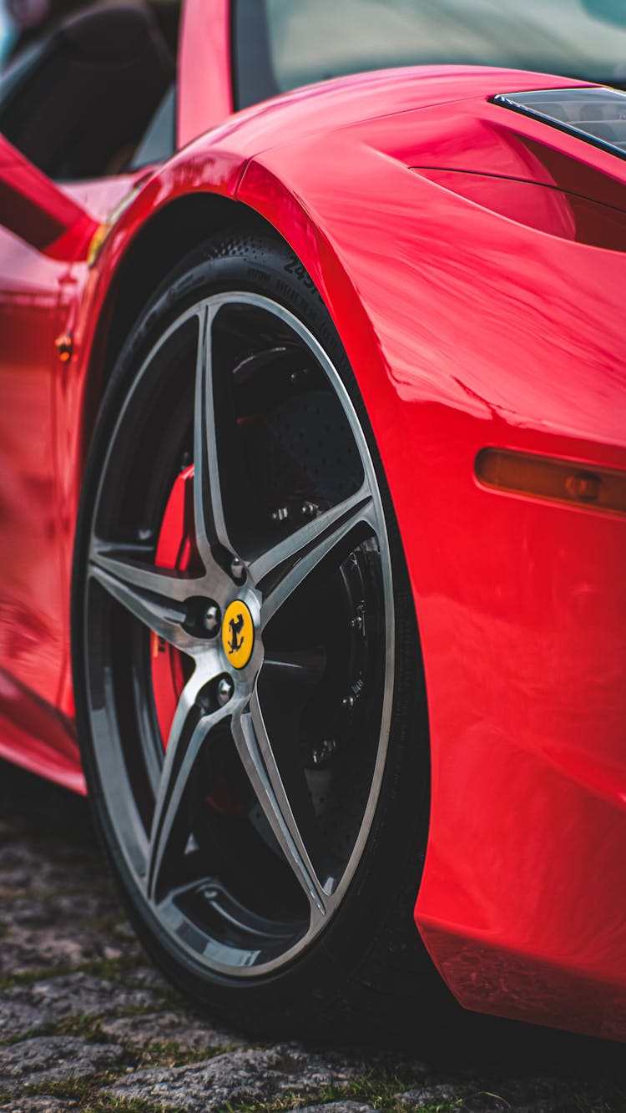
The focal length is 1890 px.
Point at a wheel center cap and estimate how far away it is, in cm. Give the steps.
Pixel: (238, 634)
Edges: (237, 599), (239, 668)
Apparent size = sqrt((239 - 237)^2 + (668 - 599)^2) = 69 px
Actual size ≈ 5.6 cm
Distance from the camera = focal length * actual size / apparent size = 1890 * 5.6 / 69 = 153.4 cm
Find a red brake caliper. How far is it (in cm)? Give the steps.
Pixel: (167, 655)
Edges: (177, 478), (214, 808)
Apparent size = sqrt((214 - 177)^2 + (808 - 478)^2) = 332 px
Actual size ≈ 29.9 cm
Distance from the camera = focal length * actual size / apparent size = 1890 * 29.9 / 332 = 170.2 cm
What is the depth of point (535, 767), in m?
1.276
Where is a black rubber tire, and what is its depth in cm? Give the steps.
Pixel: (389, 865)
Edges: (211, 241), (345, 1038)
Apparent size = sqrt((345 - 211)^2 + (1038 - 241)^2) = 808 px
Actual size ≈ 61.0 cm
Distance from the camera = focal length * actual size / apparent size = 1890 * 61.0 / 808 = 142.7 cm
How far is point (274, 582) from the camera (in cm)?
149.7
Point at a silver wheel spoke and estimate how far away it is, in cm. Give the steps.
Pixel: (207, 448)
Edges: (204, 306), (209, 567)
Apparent size = sqrt((209 - 204)^2 + (567 - 306)^2) = 261 px
Actual size ≈ 21.9 cm
Distance from the camera = focal length * actual size / apparent size = 1890 * 21.9 / 261 = 158.6 cm
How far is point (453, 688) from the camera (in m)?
1.315
